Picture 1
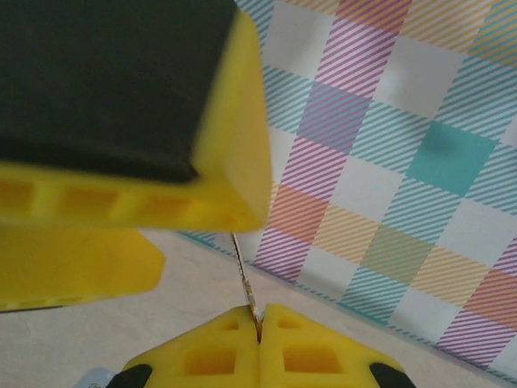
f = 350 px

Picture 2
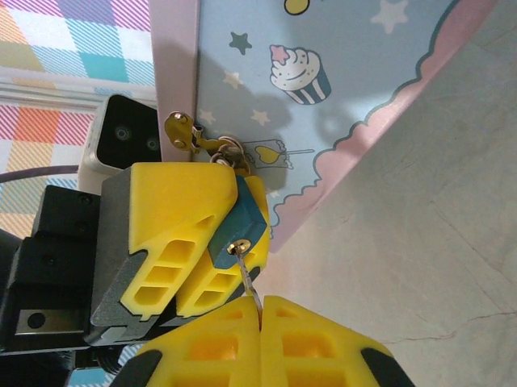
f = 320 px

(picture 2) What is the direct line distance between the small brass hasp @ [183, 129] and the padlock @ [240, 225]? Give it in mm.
46

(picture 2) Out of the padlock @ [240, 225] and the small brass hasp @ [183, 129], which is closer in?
padlock

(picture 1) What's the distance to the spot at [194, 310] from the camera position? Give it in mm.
520

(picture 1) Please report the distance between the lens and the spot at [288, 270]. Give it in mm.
649

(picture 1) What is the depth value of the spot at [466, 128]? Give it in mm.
475

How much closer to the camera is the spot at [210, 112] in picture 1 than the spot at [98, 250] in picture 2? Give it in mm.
75

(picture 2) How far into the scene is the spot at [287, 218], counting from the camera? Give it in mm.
142

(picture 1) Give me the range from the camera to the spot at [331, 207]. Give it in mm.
579

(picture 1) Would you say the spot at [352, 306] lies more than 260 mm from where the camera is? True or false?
true

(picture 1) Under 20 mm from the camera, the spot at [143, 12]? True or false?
false

